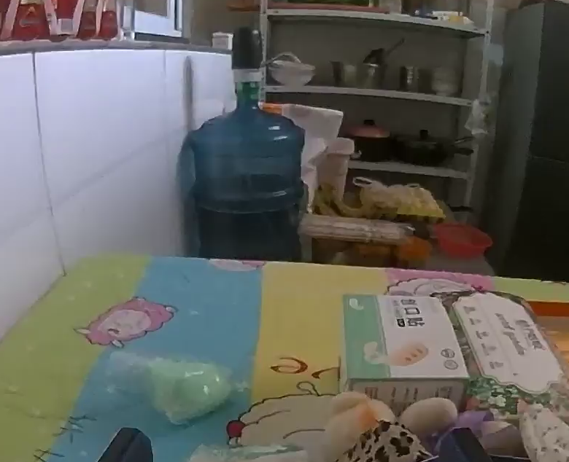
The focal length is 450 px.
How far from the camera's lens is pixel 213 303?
411 mm

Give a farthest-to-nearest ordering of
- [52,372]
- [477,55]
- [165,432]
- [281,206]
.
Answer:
1. [477,55]
2. [281,206]
3. [52,372]
4. [165,432]

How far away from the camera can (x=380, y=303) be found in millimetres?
282

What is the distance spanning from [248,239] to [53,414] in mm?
810

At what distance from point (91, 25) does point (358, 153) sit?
64.19 inches

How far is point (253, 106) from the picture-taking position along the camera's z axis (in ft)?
3.32

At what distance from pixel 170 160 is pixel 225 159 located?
139 mm

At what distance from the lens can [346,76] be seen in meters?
1.99

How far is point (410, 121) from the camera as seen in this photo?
2186 mm

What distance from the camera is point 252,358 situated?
332 mm

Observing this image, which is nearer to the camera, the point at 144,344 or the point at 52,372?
the point at 52,372

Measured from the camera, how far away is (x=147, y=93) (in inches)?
30.34

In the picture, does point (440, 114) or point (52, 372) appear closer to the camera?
point (52, 372)

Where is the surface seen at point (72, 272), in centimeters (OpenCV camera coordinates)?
(-24.5, 4.0, 48.0)

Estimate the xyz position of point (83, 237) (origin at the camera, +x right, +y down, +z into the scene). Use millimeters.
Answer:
(-269, 0, 566)

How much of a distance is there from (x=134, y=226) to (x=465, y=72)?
6.351 ft

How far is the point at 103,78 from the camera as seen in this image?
593mm
